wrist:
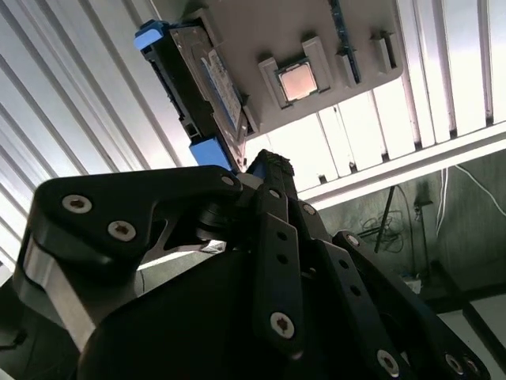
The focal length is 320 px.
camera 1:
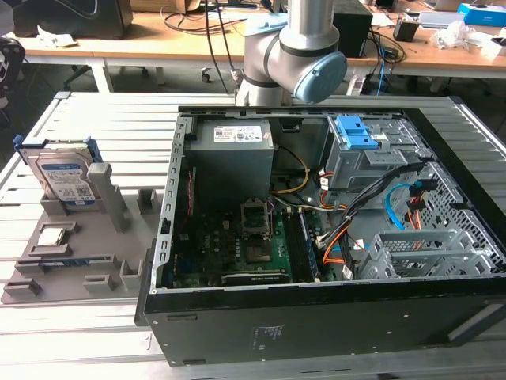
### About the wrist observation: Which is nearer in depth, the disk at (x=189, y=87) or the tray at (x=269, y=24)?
the disk

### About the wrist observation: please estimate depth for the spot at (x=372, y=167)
39.0 centimetres

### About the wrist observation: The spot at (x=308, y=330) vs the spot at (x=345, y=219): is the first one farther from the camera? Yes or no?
no

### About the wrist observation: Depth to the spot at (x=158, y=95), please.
35.4 centimetres

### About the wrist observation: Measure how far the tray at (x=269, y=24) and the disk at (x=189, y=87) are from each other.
16.0 centimetres

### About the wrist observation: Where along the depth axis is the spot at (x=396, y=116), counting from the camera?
35.8 centimetres

